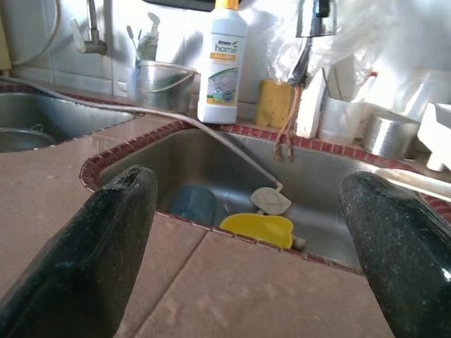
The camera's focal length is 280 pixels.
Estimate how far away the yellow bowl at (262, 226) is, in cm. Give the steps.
Real size ≈ 10.0 cm
Edges: (230, 216), (291, 235)
Apparent size = √((291 - 230)² + (235 - 216)²) = 64 px
Distance = focal length × real size / apparent size = 280 × 10.0 / 64 = 43.8 cm
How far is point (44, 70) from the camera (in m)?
0.775
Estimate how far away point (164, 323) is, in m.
0.164
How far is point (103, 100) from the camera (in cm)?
66.6
